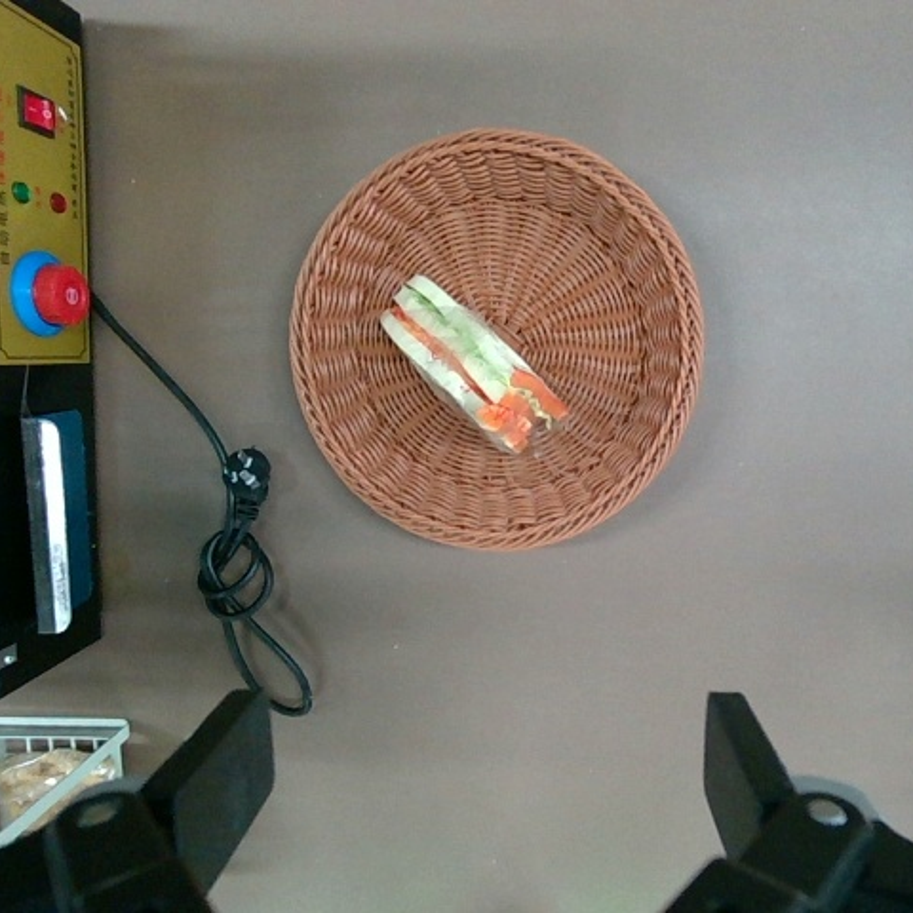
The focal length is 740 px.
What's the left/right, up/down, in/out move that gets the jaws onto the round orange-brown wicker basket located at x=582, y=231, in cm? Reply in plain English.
Your fingertips get to the round orange-brown wicker basket located at x=582, y=231 if you move the hand 4.0 cm right, 16.0 cm up and 41.4 cm forward.
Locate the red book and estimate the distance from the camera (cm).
There isn't a red book in this view.
